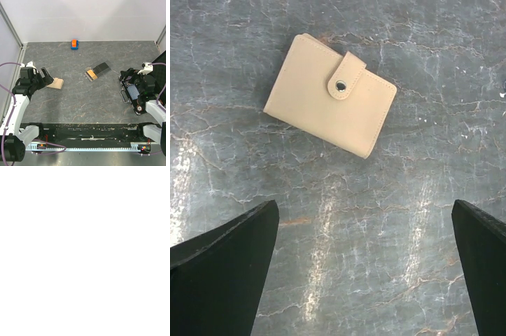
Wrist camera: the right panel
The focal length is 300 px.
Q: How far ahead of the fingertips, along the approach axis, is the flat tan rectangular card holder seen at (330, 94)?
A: 14.2 cm
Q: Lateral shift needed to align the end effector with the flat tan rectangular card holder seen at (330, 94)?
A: Left 3.2 cm
